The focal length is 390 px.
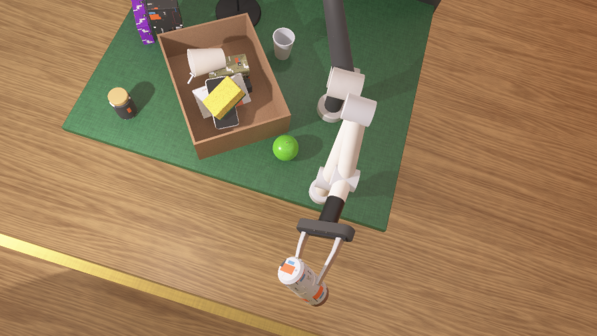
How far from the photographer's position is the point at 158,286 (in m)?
0.781

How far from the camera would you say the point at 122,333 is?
5.635ft

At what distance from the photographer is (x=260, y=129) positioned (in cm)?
120.2

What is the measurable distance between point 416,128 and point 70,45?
1.983 m

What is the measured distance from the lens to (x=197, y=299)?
0.780m

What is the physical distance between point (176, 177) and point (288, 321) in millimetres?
886

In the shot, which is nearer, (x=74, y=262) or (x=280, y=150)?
(x=74, y=262)

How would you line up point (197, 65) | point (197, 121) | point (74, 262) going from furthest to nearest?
point (197, 121)
point (197, 65)
point (74, 262)

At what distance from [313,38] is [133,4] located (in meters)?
0.621

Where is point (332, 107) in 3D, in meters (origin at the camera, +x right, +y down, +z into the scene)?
(0.111, -0.195, 1.274)

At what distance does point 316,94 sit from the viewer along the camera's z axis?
136.4cm

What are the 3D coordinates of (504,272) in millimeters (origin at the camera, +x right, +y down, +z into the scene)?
(1043, 527, 1990)

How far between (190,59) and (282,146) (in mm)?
403

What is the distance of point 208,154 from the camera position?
122.3 cm

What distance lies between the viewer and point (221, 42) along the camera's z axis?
138.0 centimetres

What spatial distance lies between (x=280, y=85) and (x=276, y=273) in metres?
0.939

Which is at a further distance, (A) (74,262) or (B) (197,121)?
(B) (197,121)

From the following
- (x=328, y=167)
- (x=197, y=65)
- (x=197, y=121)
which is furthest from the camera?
(x=197, y=121)

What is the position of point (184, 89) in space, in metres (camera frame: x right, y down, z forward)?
(-0.382, -0.264, 1.314)

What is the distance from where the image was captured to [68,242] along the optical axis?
71.78 inches

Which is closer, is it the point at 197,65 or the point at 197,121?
the point at 197,65

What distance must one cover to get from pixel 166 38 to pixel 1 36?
1.523 metres

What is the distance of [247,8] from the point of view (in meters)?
1.436
